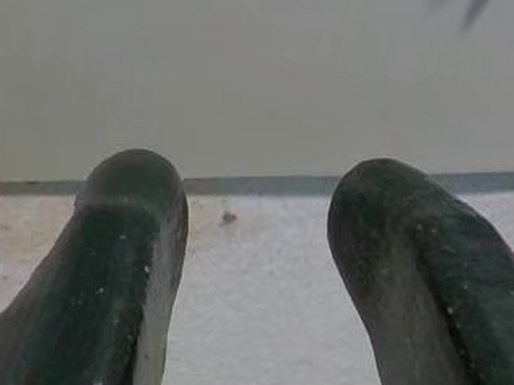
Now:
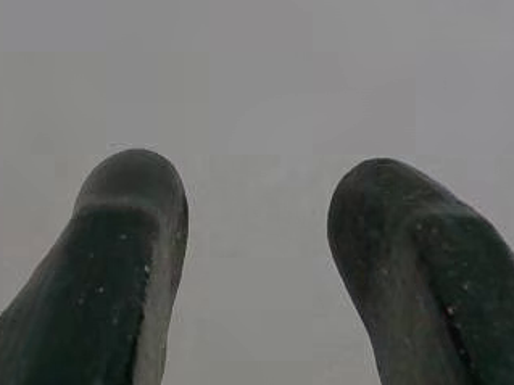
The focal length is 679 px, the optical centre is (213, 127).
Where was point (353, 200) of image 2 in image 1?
on the gripper
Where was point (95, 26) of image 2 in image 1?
out of view
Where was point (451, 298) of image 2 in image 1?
on the gripper
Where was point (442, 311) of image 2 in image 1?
on the gripper
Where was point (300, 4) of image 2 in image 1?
out of view
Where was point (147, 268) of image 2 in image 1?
on the gripper
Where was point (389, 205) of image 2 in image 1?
on the gripper
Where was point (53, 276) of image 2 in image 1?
on the gripper
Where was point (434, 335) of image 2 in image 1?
on the gripper
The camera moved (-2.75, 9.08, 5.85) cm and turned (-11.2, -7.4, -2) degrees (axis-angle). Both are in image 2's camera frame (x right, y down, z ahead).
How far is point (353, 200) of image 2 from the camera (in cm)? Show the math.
In image 1: it moves with the camera, so can't triangulate
Depth ~ 9.5 cm
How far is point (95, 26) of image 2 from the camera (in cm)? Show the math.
In image 1: out of view, so can't triangulate
Depth ~ 20.5 cm
